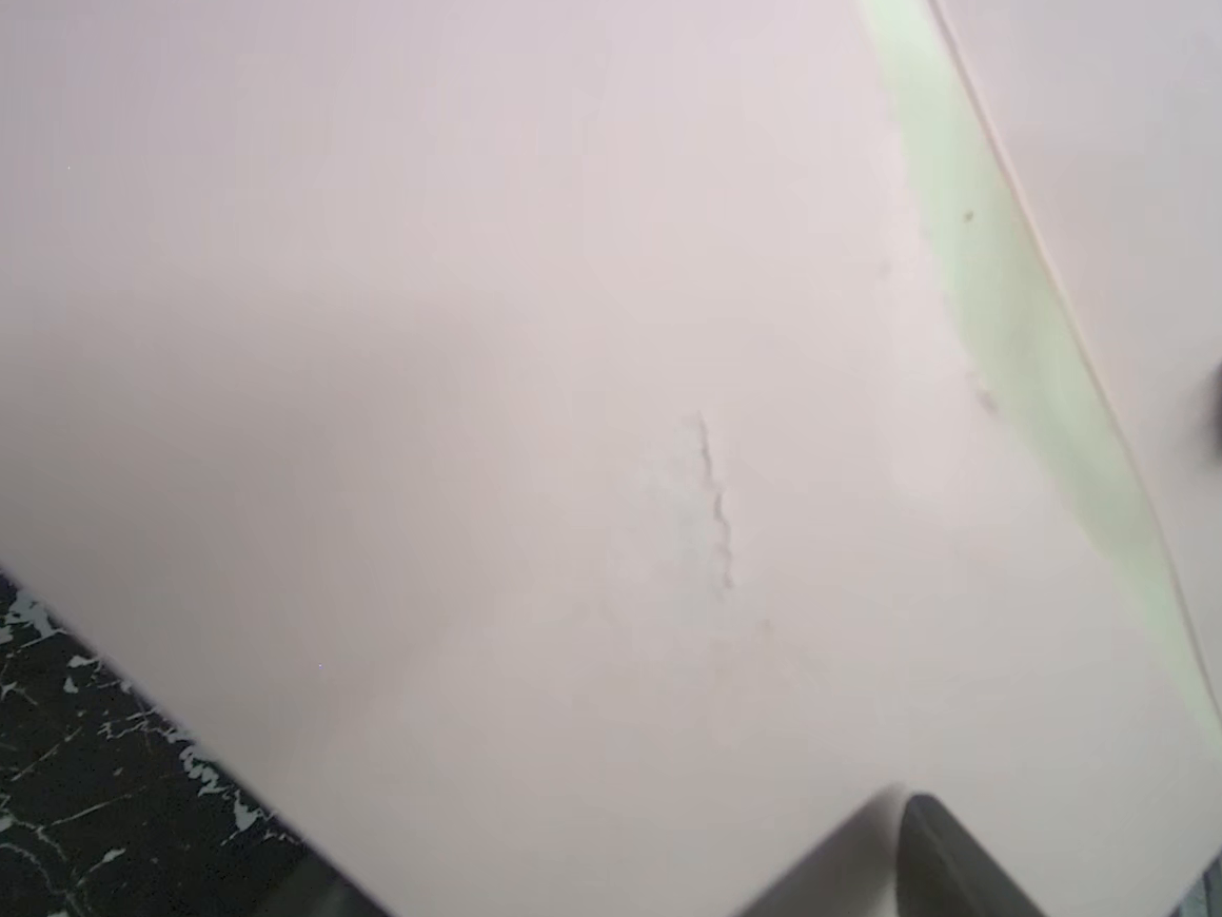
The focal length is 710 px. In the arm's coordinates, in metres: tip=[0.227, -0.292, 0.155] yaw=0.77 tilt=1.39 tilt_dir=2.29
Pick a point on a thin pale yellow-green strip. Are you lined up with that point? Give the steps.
Thin pale yellow-green strip: pixel (1007, 311)
Going straight down, the gripper lands at: (653, 834)
Error right in the picture: about 0.022 m
Error up in the picture: about 0.027 m
Picture right, in the arm's axes = (cos(yaw), sin(yaw)) = (cos(0.77), sin(0.77)) = (0.718, 0.696)
Picture up, in the arm's axes = (-sin(yaw), cos(yaw)) = (-0.696, 0.718)
Move = error right * picture right + error up * picture up = 0.022 * (0.718, 0.696) + 0.027 * (-0.696, 0.718) = (-0.003, 0.035) m
Goal = tip + move = (0.227, -0.292) + (-0.003, 0.035) = (0.224, -0.257) m
Distance to move = sqrt((-0.003)^2 + 0.035^2) = 0.035 m
Lined up (within 0.02 m)? 0.035 >= 0.02, so no
